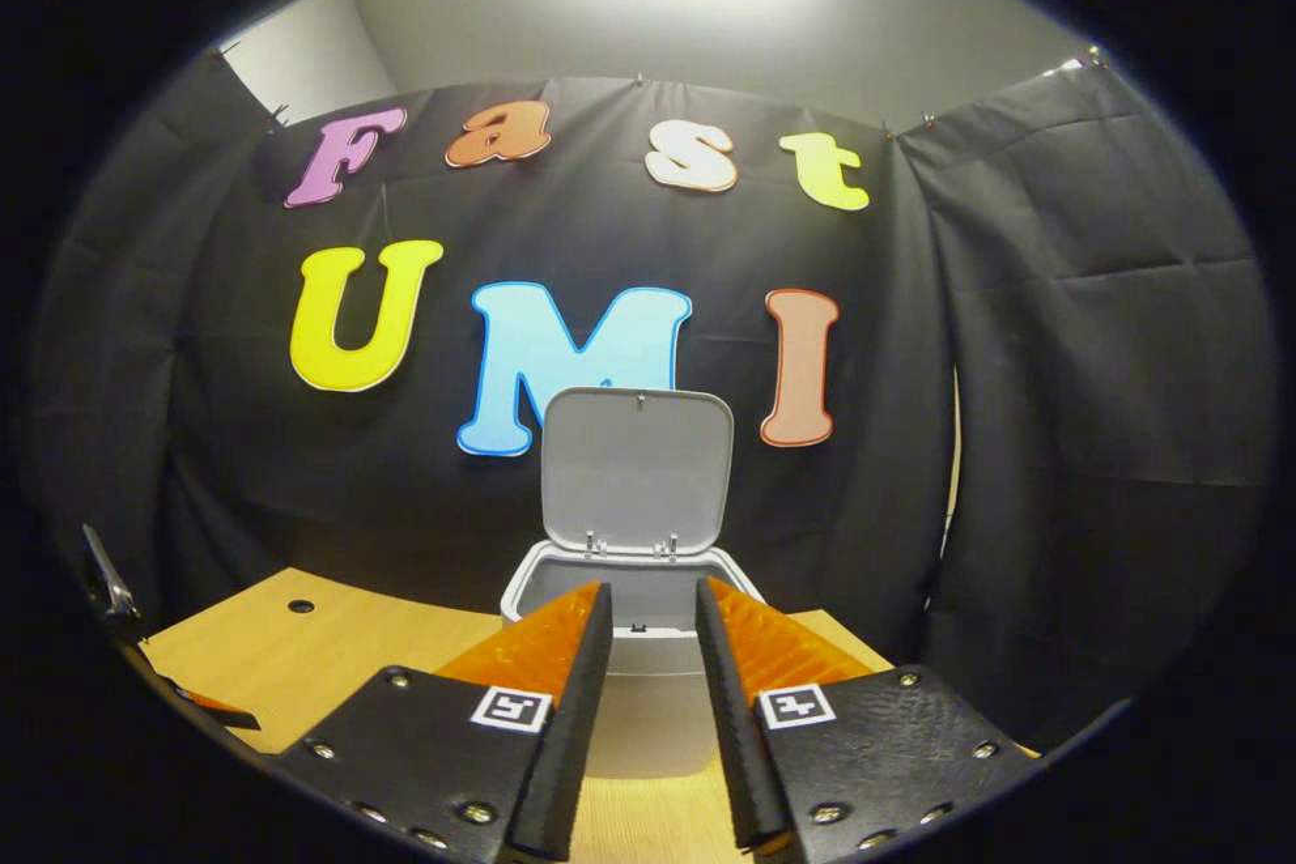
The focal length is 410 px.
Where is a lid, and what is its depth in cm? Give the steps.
Pixel: (633, 460)
Opposite edges: (542, 466), (727, 476)
Span in pixels = √((727 - 542)² + (476 - 466)²) = 185 px
Physical span ≈ 19.0 cm
Distance from the camera = focal length × physical span / span in pixels = 410 × 19.0 / 185 = 42.1 cm
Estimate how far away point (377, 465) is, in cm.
56.5
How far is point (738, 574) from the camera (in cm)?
35.2
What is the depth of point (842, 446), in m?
0.709
